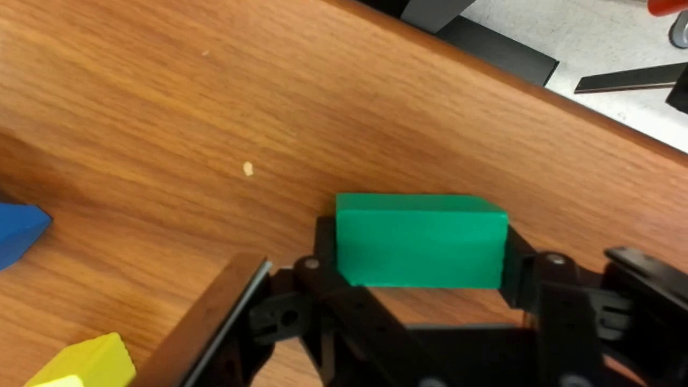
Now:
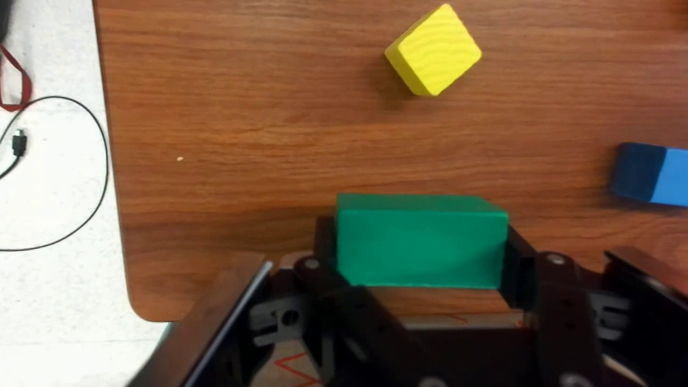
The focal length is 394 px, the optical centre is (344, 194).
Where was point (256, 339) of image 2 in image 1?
on the gripper
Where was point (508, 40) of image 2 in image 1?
hidden
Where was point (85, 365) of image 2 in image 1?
out of view
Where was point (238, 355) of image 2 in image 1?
on the gripper
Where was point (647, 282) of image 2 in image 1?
on the gripper
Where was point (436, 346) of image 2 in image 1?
on the gripper
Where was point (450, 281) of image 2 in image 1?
moved
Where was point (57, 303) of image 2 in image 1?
out of view
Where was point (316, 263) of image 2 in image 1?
on the gripper
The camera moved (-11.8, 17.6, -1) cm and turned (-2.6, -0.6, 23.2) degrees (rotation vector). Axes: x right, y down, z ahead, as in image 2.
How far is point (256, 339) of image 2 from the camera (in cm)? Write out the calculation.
Match in image 1: it moves with the camera, so can't triangulate
Estimated depth ≈ 11.4 cm
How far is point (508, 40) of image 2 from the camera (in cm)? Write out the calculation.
Match in image 1: hidden, so can't triangulate
Estimated depth ≈ 20.3 cm
